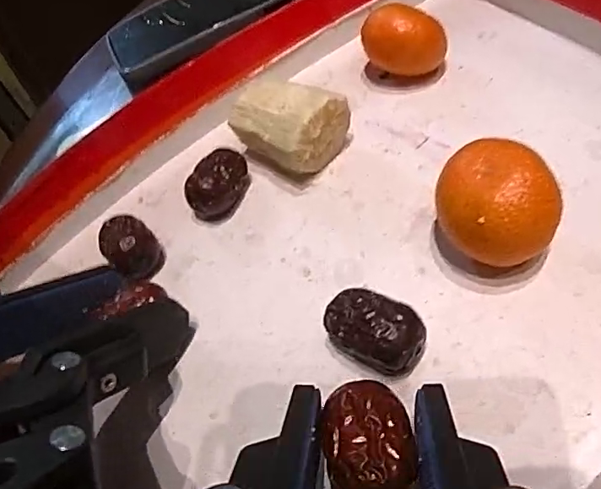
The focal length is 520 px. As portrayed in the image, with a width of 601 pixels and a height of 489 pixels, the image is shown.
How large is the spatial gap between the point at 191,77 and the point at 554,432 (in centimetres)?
18.1

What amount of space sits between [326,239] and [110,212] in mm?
94

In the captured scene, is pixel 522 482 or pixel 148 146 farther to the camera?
pixel 148 146

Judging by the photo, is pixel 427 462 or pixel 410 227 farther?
pixel 410 227

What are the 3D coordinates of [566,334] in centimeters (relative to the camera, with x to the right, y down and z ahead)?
(7.4, 2.5, 13.0)

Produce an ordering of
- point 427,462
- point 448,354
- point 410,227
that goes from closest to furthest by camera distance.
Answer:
1. point 427,462
2. point 448,354
3. point 410,227

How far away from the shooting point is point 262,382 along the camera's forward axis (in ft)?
0.47

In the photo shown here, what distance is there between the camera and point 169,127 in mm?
205

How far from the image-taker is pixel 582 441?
0.11 m

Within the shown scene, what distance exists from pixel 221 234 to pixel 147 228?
1.03 inches

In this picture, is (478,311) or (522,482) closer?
(522,482)

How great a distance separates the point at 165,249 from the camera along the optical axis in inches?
7.18

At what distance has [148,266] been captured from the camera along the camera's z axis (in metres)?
0.17

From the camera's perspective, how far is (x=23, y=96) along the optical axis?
107.5 cm

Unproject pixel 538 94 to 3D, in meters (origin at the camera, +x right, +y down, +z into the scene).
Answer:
(0.093, -0.061, 0.185)

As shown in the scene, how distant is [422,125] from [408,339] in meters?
0.09

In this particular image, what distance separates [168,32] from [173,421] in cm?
22.1

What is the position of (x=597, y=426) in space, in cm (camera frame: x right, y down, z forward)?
(7.7, 4.8, 11.4)

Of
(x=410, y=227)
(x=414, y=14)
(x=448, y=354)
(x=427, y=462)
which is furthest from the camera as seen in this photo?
(x=414, y=14)

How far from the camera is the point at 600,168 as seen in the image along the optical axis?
159 millimetres

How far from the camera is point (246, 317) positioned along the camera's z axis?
6.22 inches

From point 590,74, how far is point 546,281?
108mm

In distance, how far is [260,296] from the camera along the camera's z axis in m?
0.16
